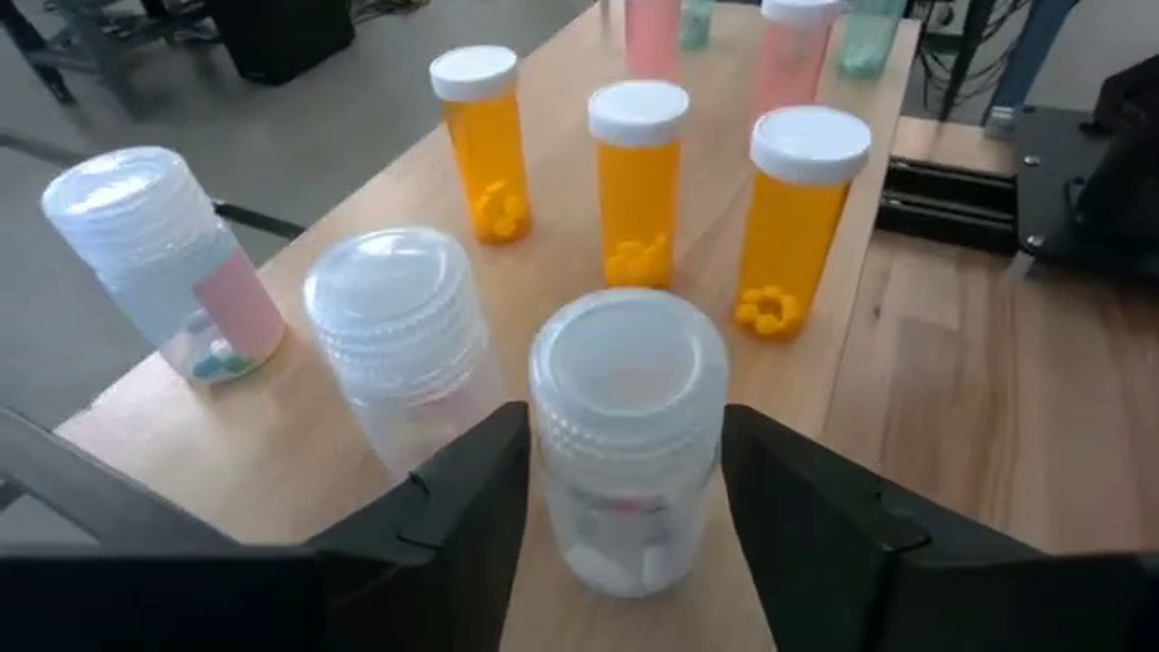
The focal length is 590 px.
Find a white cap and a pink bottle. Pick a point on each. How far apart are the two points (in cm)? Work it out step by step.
White cap: pixel (810, 138), depth ≈ 13.8 cm
Pink bottle: pixel (654, 66), depth ≈ 26.0 cm
Gap in the image plane ≈ 7.6 cm
Depth gap = 26.0 - 13.8 = 12.2 cm
Total distance = √(gap in the image plane² + depth gap²) = √(7.6² + 12.2²) = 14.4 cm
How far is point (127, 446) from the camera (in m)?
0.165
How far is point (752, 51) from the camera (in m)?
0.327
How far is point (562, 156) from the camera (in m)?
0.263
